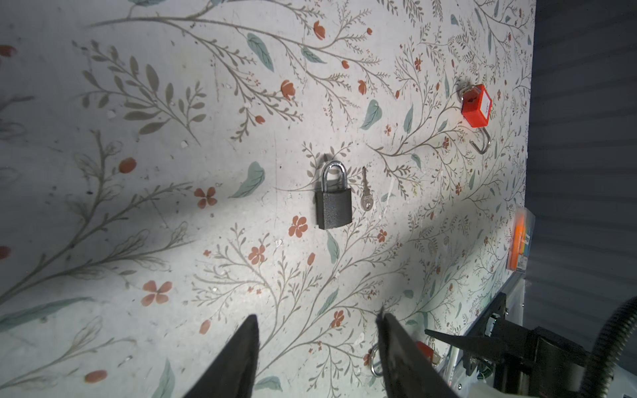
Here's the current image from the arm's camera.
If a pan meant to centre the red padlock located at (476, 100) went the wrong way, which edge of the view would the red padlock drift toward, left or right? right
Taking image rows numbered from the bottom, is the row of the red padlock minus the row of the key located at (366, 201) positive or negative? positive
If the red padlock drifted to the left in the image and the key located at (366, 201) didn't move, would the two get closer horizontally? yes
